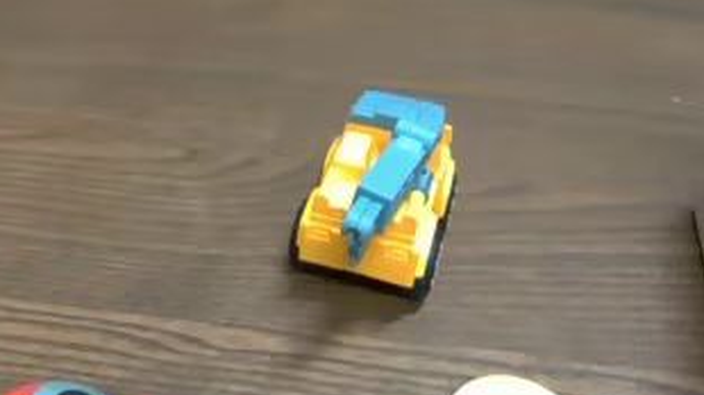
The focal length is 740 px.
Measured from the camera, the point at x=189, y=78 is 0.46 metres away.
The estimated depth of the point at x=221, y=307 from the camera is 0.31 metres.
Judging by eye, the point at x=260, y=207 is 0.37 metres from the camera.
The distance between the lens and the point at x=23, y=225 is 0.34 metres.
Between the point at x=353, y=132 and the point at x=355, y=212, the one more in the foreground is the point at x=355, y=212.
